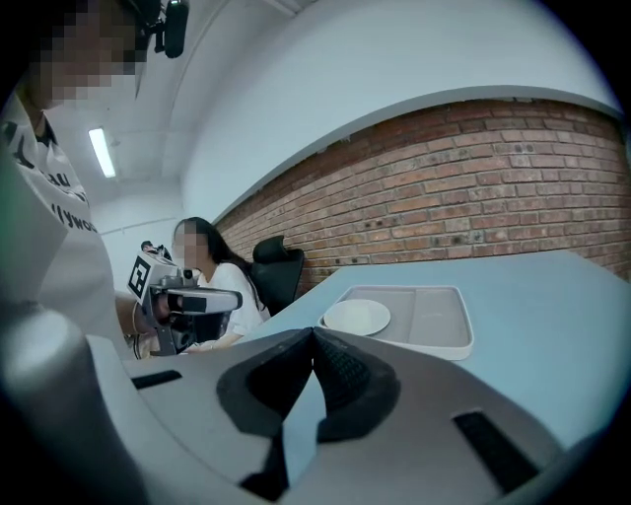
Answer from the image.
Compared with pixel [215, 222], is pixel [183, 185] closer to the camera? No
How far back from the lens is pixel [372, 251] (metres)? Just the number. 0.767
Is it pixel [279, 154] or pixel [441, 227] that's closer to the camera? pixel [441, 227]
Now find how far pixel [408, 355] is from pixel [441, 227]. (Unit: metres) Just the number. 0.718
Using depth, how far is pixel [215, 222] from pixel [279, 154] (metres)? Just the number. 1.454
